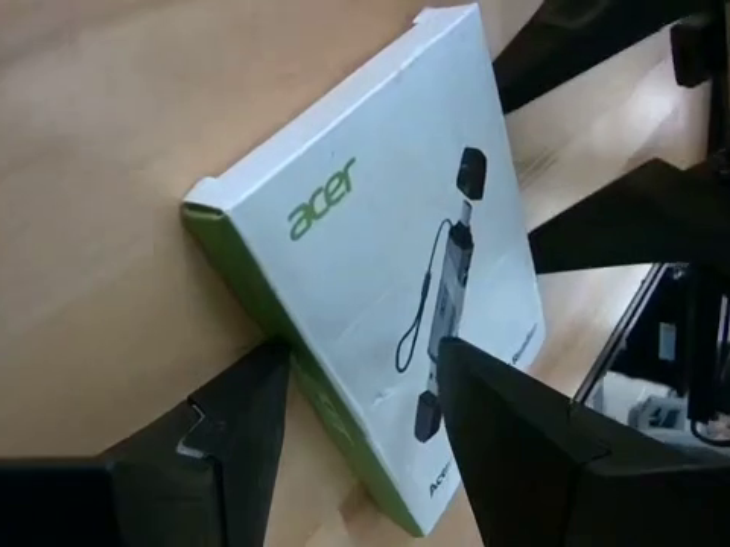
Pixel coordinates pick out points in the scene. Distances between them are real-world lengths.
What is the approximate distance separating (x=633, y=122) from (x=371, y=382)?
0.255m

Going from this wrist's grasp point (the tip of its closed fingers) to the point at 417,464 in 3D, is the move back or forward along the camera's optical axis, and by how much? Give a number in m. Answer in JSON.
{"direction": "forward", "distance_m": 0.023}

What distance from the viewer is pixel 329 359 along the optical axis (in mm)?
101

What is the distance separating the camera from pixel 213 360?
0.100m

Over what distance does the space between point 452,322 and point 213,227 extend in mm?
73

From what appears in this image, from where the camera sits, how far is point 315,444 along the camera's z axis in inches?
4.88

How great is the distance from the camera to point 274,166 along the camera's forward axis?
0.086 m

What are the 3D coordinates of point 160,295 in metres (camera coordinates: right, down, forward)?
(-0.039, 0.004, 0.090)

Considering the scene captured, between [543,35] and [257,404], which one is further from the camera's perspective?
[543,35]

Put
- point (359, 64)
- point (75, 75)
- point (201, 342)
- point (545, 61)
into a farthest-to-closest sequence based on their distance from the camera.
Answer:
1. point (545, 61)
2. point (359, 64)
3. point (201, 342)
4. point (75, 75)

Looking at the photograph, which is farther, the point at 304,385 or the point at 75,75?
the point at 304,385

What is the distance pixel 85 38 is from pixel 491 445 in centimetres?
9.2

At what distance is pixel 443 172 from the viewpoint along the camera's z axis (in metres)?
0.123

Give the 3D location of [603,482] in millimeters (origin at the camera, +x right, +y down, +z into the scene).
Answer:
(26, 23, 55)

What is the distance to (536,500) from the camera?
0.067 m

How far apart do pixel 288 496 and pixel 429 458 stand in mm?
41

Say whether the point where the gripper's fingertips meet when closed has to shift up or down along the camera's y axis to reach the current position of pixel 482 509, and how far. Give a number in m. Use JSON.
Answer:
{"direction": "down", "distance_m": 0.020}

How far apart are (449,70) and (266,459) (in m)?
0.096

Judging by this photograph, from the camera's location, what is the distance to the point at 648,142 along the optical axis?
0.315 meters

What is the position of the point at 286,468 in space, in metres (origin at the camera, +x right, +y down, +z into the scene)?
(-0.019, 0.047, 0.118)

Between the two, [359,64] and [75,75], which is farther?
[359,64]

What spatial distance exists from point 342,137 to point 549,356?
7.32 inches

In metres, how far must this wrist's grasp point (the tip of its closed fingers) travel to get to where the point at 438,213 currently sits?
0.040

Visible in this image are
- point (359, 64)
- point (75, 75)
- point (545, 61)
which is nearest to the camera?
point (75, 75)

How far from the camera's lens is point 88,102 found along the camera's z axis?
0.077m

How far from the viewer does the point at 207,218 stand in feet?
0.278

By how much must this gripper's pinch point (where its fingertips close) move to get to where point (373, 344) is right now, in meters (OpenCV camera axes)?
(0.000, -0.004, 0.000)
